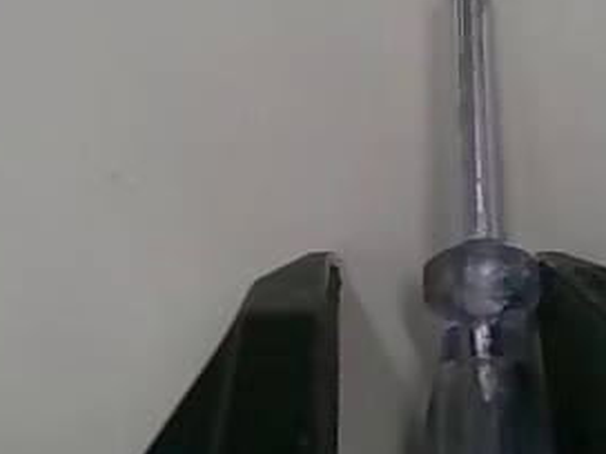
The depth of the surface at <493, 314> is 9.1 cm.
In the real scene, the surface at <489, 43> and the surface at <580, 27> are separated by 1.4 cm, point to point.
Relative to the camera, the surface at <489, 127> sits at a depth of 10.1 cm.
